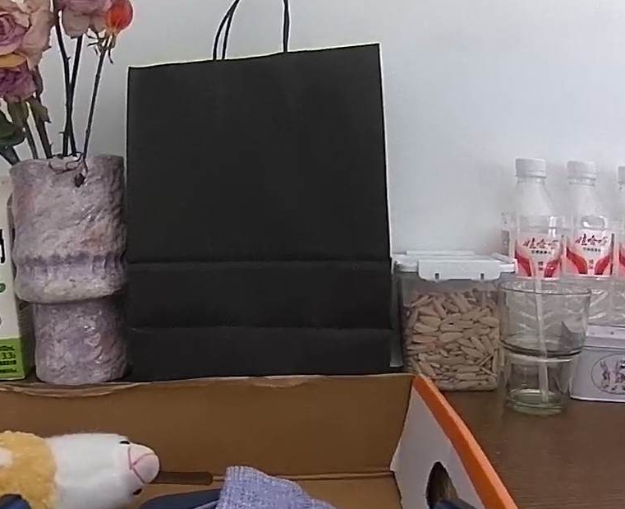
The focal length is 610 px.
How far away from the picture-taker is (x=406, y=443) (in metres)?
0.359

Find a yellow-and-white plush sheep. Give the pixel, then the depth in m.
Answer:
(44, 478), 0.255 m

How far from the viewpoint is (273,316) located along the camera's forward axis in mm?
565

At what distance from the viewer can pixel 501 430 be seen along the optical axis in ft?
1.515

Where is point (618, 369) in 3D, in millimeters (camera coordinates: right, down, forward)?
(289, 95, 516)

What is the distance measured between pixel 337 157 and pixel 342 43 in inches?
7.01

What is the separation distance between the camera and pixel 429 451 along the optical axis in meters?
0.311

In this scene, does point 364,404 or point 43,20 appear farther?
point 43,20

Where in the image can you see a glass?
(541, 339)

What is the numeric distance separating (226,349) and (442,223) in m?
0.270

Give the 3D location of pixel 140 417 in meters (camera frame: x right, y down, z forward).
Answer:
(-0.109, 0.103, 0.369)

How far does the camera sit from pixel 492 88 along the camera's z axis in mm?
639

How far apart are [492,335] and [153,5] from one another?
51.7 cm

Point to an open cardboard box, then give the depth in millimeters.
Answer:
(233, 413), 371 millimeters

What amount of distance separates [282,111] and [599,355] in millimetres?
368

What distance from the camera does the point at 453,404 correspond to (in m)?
0.525

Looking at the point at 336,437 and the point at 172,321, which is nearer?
the point at 336,437

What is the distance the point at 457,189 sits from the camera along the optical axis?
651 mm

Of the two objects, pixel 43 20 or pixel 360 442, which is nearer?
pixel 360 442

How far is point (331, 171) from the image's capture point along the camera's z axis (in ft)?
1.807
